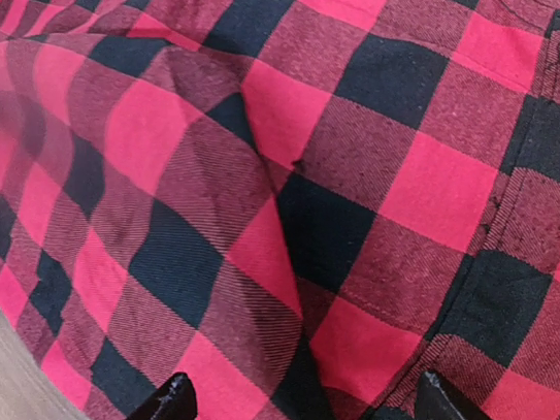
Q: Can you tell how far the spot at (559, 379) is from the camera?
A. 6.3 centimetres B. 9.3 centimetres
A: B
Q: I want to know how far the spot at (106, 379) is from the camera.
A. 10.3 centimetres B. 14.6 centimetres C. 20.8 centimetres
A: B
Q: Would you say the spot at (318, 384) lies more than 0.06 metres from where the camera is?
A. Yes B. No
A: A
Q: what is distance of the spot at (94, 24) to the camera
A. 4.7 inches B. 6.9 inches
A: B
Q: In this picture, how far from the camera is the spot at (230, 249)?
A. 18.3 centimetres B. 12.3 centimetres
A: B
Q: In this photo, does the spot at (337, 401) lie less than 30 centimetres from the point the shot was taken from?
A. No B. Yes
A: B
